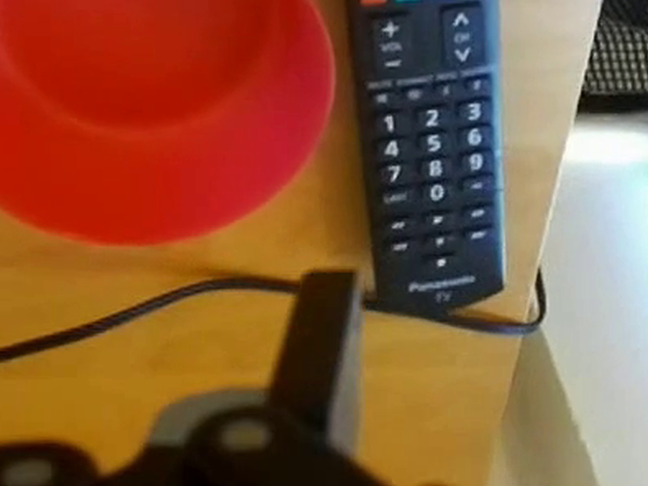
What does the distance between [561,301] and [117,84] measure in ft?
1.059

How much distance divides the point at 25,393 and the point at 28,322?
0.037 meters

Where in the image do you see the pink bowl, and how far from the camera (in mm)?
(127, 68), 407 mm

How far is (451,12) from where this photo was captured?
0.379 meters

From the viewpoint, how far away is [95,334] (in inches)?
17.62

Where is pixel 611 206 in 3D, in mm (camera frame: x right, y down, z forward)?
(178, -23, 729)

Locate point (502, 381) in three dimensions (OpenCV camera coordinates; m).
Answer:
(0.079, 0.061, 0.525)

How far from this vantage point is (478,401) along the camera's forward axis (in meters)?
0.532

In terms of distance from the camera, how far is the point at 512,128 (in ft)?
1.440

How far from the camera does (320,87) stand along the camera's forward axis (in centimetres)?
37.4

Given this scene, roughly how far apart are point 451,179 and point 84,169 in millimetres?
124

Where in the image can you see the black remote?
[425,25]

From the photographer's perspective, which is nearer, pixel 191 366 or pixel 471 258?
pixel 471 258

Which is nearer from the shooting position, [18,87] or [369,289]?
[18,87]

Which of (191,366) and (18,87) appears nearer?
(18,87)

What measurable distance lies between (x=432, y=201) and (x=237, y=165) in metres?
0.071

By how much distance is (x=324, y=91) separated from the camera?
1.227 feet

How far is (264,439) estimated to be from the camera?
0.115 metres

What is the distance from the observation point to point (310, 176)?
0.441m
